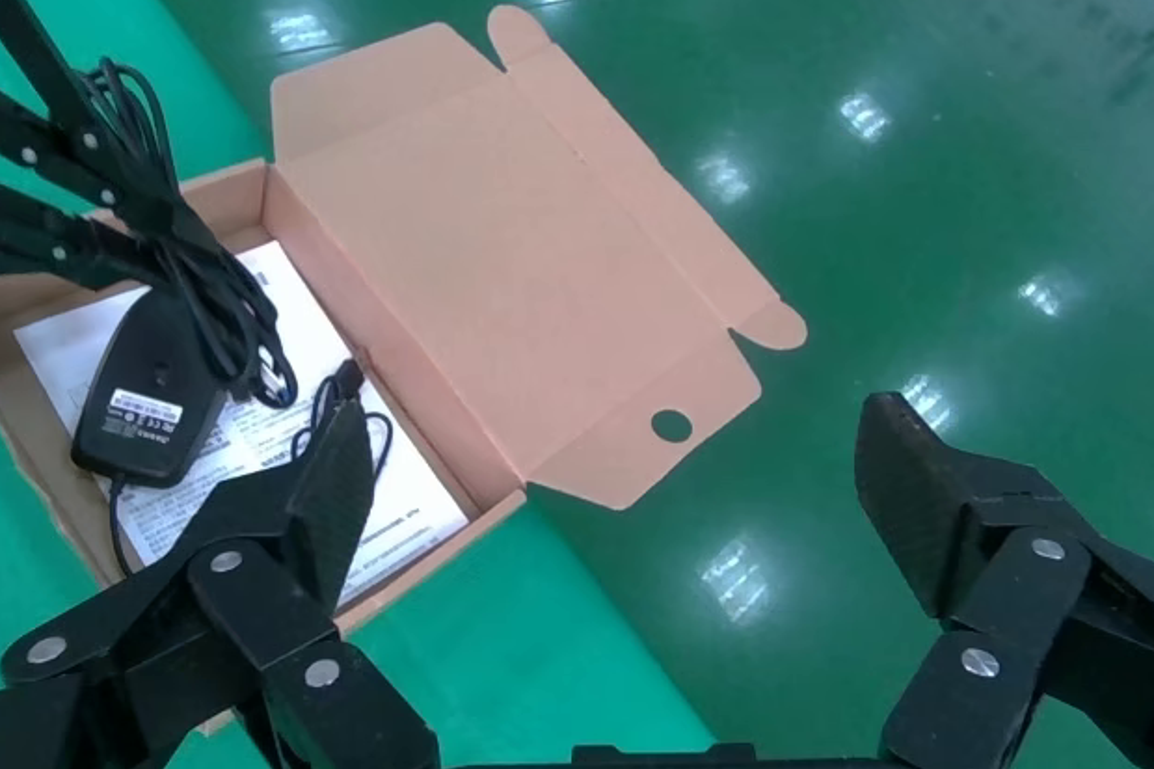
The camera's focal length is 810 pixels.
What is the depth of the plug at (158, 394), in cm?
36.4
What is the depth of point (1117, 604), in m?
0.099
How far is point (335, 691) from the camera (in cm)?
8.0
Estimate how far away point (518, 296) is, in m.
0.456
